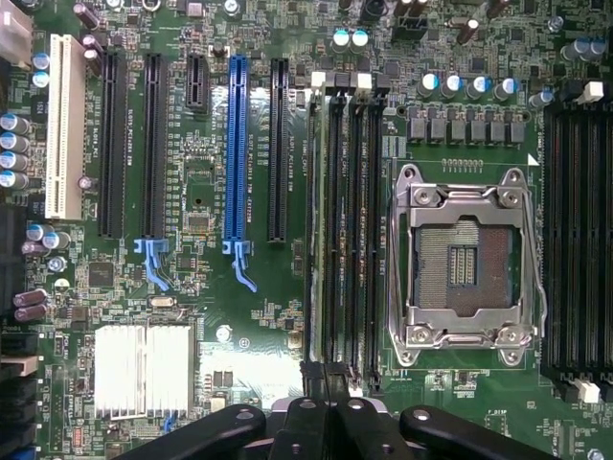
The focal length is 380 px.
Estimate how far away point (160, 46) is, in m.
0.191
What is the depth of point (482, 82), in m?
0.189
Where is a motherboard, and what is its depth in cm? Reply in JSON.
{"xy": [254, 191], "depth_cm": 19.2}
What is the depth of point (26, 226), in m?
0.182
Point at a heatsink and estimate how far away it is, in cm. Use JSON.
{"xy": [144, 379], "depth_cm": 18.0}
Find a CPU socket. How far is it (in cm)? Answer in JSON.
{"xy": [463, 270], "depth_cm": 19.3}
